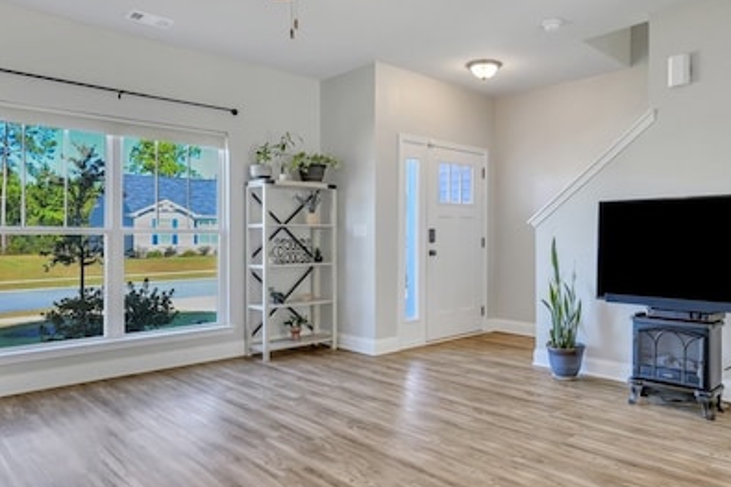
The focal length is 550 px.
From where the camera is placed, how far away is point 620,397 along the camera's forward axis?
3.52 metres

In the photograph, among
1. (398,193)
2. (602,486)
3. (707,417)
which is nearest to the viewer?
(602,486)

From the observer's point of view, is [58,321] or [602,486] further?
[58,321]

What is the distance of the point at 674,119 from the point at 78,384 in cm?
476

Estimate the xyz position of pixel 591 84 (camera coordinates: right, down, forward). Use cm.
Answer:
(231, -162, 532)

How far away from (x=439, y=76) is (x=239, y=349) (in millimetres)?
3270

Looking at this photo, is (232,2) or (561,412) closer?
(561,412)

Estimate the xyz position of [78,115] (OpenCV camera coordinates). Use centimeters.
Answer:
(-210, -96, 445)

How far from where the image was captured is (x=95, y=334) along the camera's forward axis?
15.3 ft

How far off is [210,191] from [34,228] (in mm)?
1335

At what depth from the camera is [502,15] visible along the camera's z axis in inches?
153

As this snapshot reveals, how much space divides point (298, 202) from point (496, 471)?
3.62 meters

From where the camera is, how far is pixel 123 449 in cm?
306

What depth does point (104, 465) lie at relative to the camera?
9.35 ft

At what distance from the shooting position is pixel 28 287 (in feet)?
14.5

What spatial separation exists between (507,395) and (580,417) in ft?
1.97

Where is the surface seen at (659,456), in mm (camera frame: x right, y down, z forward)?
(1475, 1065, 2563)

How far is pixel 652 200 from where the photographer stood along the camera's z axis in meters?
3.36

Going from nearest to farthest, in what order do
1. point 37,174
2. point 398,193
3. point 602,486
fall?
point 602,486
point 37,174
point 398,193

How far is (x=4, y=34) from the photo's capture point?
164 inches

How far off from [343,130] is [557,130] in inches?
89.1

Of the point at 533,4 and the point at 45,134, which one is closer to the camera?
the point at 533,4

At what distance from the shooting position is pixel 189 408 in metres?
3.71
